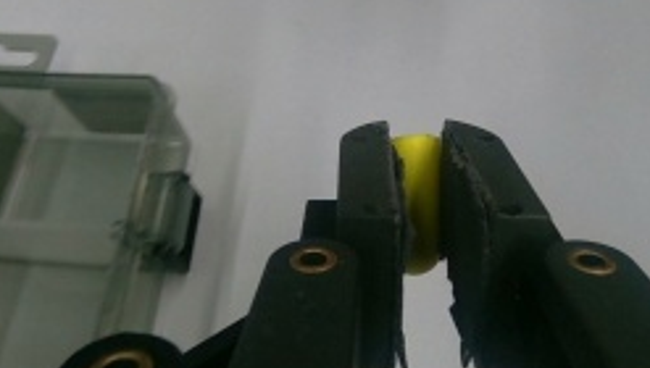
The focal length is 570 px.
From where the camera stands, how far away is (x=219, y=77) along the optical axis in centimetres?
22.9

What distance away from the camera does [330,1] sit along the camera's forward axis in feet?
0.785

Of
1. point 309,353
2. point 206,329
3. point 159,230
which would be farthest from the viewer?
point 206,329

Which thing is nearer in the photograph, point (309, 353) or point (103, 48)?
point (309, 353)

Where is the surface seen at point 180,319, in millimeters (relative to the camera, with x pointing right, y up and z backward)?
(-47, -44, -194)

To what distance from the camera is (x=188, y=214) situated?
18.4 centimetres

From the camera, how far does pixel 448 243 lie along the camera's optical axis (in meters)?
0.087

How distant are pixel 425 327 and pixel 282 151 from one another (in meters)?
0.080

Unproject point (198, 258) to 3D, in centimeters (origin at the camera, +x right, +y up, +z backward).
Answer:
(-4.3, -2.5, -20.2)

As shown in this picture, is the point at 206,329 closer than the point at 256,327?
No

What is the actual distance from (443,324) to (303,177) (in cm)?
7.0

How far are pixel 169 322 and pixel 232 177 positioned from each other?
0.053m

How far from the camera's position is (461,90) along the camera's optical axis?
0.718 ft

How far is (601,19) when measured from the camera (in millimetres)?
227

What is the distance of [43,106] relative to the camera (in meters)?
0.199

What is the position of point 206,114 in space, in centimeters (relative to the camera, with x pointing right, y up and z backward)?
(-4.5, 2.7, -22.3)

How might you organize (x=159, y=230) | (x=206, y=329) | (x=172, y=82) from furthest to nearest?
(x=172, y=82) > (x=206, y=329) > (x=159, y=230)

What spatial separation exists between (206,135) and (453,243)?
15.1 cm

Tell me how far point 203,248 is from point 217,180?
0.025m

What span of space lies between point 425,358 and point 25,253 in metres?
0.132

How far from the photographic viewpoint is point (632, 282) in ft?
0.211

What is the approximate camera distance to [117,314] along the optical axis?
162 millimetres

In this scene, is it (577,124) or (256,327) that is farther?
(577,124)
